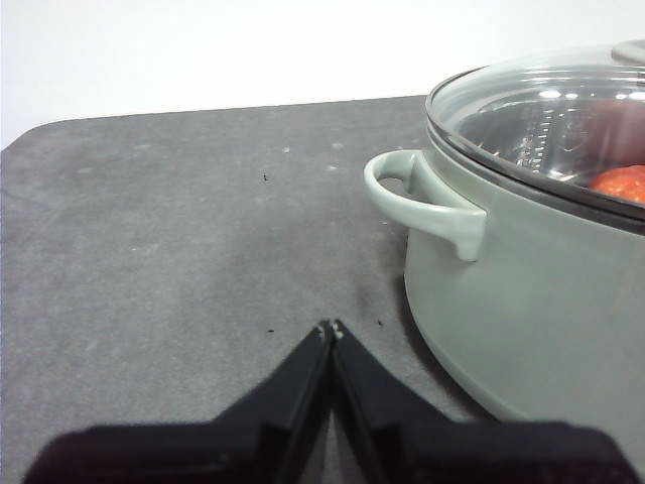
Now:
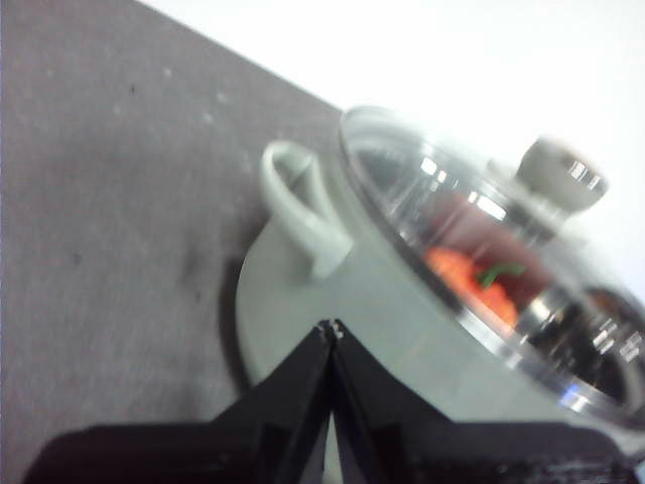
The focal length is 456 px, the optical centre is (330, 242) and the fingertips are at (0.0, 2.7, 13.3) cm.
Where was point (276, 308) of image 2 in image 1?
[447, 306]
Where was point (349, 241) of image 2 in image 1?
[481, 212]
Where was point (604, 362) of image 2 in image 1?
out of view
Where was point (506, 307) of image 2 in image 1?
out of view
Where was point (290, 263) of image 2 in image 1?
[440, 257]
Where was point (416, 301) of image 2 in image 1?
[601, 235]
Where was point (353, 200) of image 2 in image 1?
[467, 172]
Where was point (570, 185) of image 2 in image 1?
out of view
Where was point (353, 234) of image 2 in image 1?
[483, 204]
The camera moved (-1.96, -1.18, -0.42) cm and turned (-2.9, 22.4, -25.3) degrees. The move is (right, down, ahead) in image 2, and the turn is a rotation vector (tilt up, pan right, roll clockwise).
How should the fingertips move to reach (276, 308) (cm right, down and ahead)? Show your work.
Match in image 1: (447, 306)
Lens distortion: small
Corrected for the turn = (447, 306) rotated by (2.9, -22.4, 25.3) degrees = (238, 287)
Parallax in x = 238 - 276 = -38 px
Pixels from centre = 238 - 330 = -92 px
Depth = (focal length * move right - pixels from centre * move ahead) / parallax = (456 * (-1.96) - (-92) * (-0.42)) / (-38) = (-893.76 - 38.64) / (-38) = -932.4 / (-38) = 24.5 cm
Right of the camera = (x - centre x) * depth / focal length = (276 - 330) * 24.5 / 456 = -2.9 cm
Down from the camera = (y - centre y) * depth / focal length = (308 - 242) * 24.5 / 456 = 3.5 cm
From the fingertips = (right, down, depth) - fingertips = (-2.9, 3.5, 24.5) - (0.0, 2.7, 13.3) = (-2.9, 0.8, 11.2) cm
Between the fingers? no
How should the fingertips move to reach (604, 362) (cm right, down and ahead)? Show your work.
Match in image 1: out of view, so can't triangulate
Estimated depth: about 30.0 cm
Right of the camera: about 17.9 cm
Down from the camera: about 7.8 cm
From the fingertips = (right, down, depth) - fingertips = (17.9, 7.8, 30.0) - (0.0, 2.7, 13.3) = (17.9, 5.1, 16.7) cm
Between the fingers? no
